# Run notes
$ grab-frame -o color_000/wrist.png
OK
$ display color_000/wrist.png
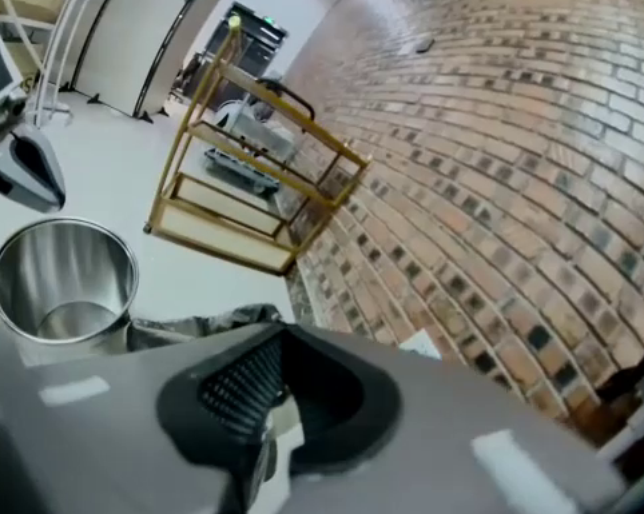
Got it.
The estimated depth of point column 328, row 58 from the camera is 172 cm.
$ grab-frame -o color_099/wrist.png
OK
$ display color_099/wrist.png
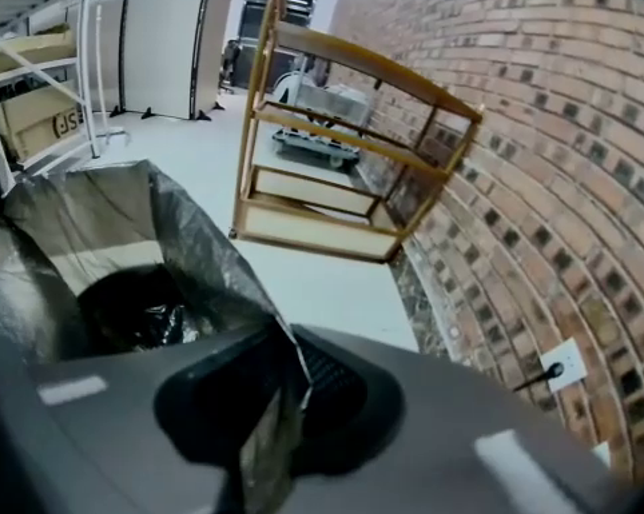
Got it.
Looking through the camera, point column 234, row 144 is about 127 cm away.
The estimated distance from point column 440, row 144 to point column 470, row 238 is 40 cm.
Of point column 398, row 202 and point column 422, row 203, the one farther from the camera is point column 398, row 202.
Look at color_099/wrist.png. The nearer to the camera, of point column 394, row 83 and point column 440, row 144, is point column 394, row 83.
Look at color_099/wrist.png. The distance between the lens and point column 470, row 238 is 57 cm.
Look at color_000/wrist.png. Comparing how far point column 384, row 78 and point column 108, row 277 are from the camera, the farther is point column 384, row 78.
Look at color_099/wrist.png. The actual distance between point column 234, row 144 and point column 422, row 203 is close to 132 cm.
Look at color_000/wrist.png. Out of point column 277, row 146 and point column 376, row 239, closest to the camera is point column 376, row 239.
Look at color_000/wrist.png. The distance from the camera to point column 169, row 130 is 143 cm.
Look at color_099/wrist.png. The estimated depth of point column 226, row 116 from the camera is 172 cm.
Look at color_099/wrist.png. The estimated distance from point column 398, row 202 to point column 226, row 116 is 205 cm.
